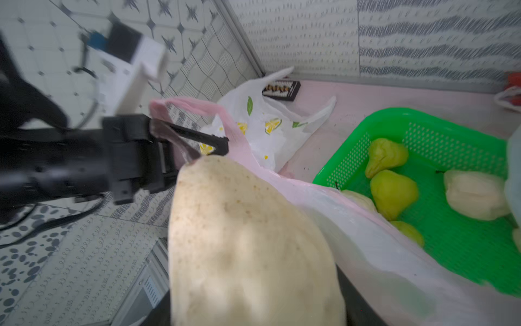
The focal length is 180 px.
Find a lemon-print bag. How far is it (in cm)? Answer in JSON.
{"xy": [277, 131], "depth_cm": 50.1}
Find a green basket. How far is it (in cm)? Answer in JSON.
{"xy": [473, 247], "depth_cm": 30.3}
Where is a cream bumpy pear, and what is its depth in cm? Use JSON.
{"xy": [221, 291], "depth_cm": 5.6}
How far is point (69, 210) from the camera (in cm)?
44.9
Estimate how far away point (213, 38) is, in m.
0.599
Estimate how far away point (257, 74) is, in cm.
77.9
